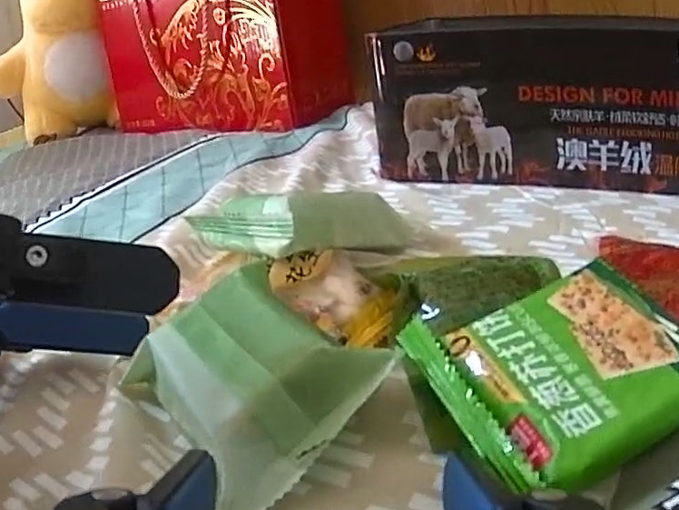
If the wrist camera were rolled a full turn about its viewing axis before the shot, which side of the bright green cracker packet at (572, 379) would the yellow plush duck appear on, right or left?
left

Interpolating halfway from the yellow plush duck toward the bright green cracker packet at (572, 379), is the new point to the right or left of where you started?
right

